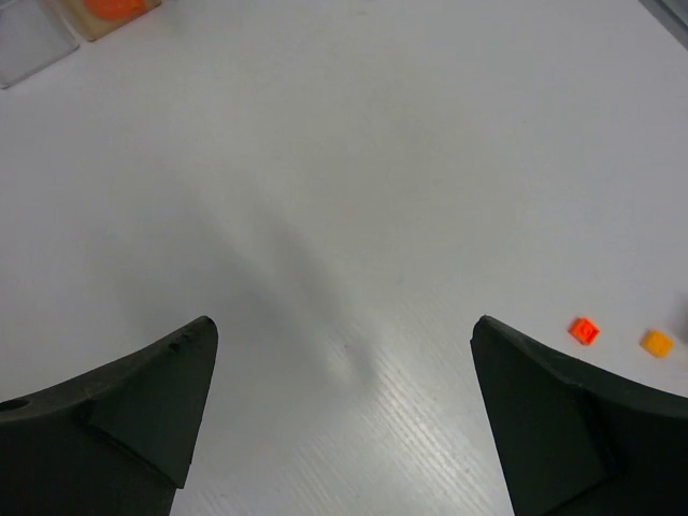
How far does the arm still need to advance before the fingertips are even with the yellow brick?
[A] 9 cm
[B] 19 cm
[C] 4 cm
[A]
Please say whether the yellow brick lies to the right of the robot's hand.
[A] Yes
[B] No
[A]
